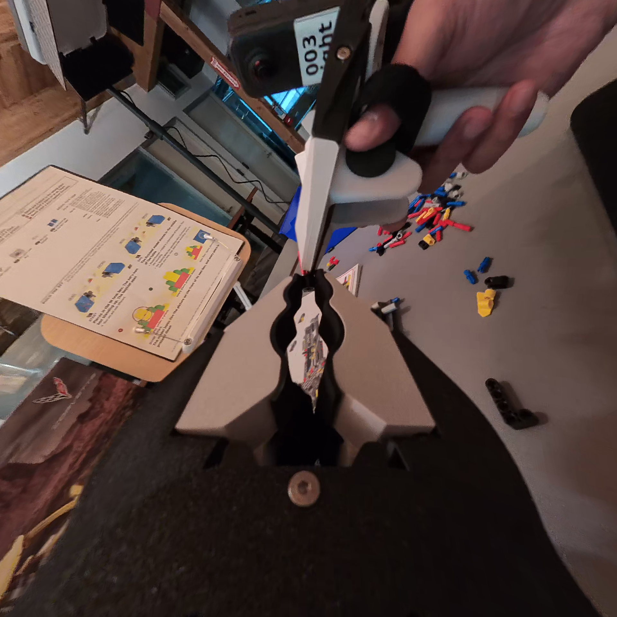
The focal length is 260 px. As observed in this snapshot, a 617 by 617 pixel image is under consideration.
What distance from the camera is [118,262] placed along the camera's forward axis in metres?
0.478

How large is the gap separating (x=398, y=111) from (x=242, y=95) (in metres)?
4.844

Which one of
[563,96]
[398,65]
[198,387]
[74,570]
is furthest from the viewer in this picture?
[563,96]

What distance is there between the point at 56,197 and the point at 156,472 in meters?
0.705

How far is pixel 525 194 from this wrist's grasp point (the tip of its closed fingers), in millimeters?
238

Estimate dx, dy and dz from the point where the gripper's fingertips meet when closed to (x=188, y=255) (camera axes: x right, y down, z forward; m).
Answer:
(-0.240, -0.092, 0.367)

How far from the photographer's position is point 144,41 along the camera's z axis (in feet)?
11.712

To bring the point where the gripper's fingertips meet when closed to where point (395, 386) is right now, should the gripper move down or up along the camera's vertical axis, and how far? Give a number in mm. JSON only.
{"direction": "down", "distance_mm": 37}

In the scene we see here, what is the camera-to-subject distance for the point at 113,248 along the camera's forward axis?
1.597 ft

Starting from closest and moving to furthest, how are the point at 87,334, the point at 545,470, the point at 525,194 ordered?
the point at 545,470 < the point at 525,194 < the point at 87,334

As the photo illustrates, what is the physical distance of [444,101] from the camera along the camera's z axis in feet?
0.461

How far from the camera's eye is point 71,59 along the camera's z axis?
1.895 feet

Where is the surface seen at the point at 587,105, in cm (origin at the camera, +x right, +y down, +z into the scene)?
(23.3, -17.0, 21.7)

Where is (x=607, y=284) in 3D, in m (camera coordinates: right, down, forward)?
(0.183, -0.015, 0.159)

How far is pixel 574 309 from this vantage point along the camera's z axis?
164mm

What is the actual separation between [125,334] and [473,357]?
0.490 meters

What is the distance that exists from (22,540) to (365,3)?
50.5cm

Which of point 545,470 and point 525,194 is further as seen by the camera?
point 525,194

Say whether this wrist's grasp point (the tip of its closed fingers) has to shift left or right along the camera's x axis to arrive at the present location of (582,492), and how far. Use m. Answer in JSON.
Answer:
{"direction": "right", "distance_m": 0.131}

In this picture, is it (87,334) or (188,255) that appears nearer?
(87,334)

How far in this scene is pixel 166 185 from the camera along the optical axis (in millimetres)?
4176

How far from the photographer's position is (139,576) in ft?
0.130

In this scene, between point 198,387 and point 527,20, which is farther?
point 527,20

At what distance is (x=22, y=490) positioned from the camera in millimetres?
269

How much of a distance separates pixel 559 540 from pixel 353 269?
1.104 feet

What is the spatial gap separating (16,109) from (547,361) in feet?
17.070

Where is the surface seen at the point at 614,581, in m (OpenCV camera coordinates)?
(0.125, 0.111, 0.106)
